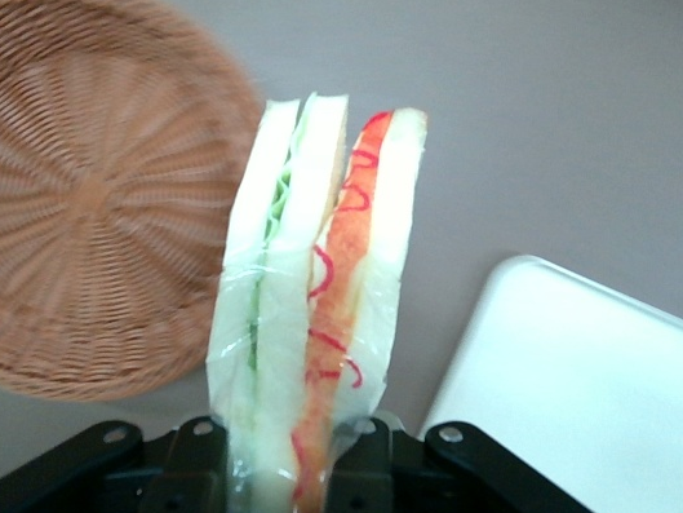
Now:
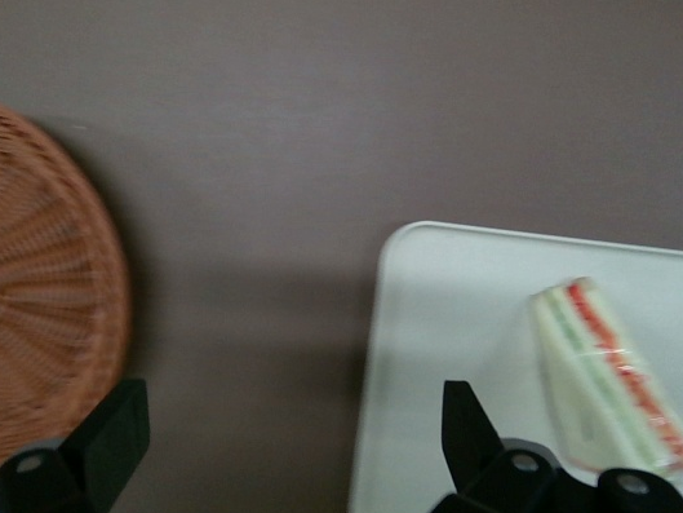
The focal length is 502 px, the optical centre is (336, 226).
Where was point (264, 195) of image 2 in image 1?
hidden
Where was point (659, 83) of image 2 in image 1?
out of view
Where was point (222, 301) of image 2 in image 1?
hidden
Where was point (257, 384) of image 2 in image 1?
hidden
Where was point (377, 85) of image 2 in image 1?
[532, 123]
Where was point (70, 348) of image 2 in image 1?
[189, 278]
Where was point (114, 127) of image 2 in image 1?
[288, 86]
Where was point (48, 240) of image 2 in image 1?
[200, 173]
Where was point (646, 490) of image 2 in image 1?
on the gripper
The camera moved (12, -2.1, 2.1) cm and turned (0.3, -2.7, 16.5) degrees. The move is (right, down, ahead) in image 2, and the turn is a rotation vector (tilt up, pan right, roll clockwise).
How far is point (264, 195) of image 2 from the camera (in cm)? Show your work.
Same point in image 1: hidden, so can't triangulate
Depth by eye ≈ 38.9 cm
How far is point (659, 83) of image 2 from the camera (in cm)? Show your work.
Same point in image 1: out of view, so can't triangulate
Depth by eye ≈ 39.5 cm
